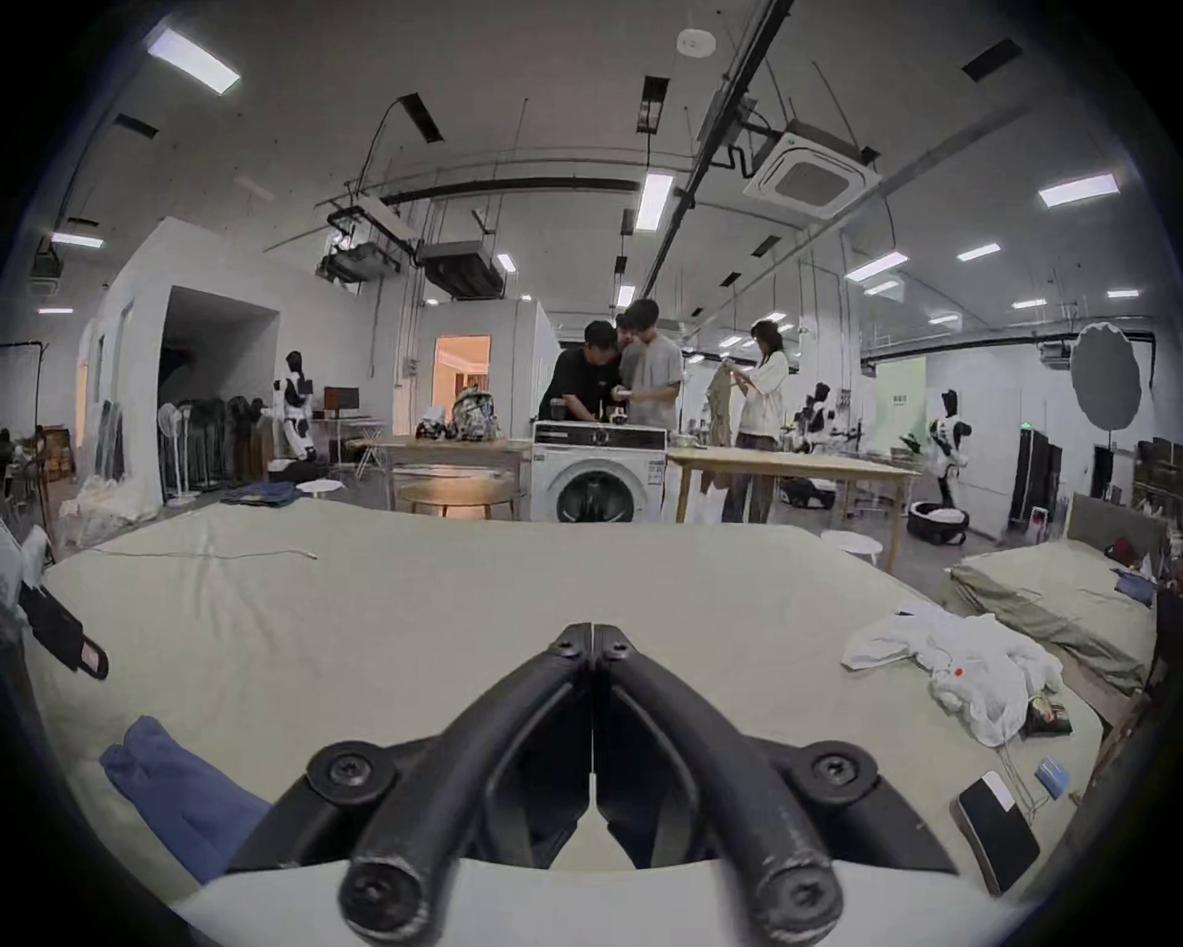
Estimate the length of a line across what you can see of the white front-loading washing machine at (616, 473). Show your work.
True size ≈ 58.3 cm
Edge pixels: (531, 470), (664, 475)
Size in the image = √((664 - 531)² + (475 - 470)²) = 133 px
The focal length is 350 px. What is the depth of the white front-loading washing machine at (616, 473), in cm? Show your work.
Distance from the camera = focal length · true size / size in the image = 350 · 58.3 / 133 = 153.4 cm
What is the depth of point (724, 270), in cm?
783.0
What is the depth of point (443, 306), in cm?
596.5
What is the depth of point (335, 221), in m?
3.253
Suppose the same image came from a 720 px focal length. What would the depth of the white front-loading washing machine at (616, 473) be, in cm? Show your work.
Distance from the camera = focal length · true size / size in the image = 720 · 58.3 / 133 = 315.6 cm
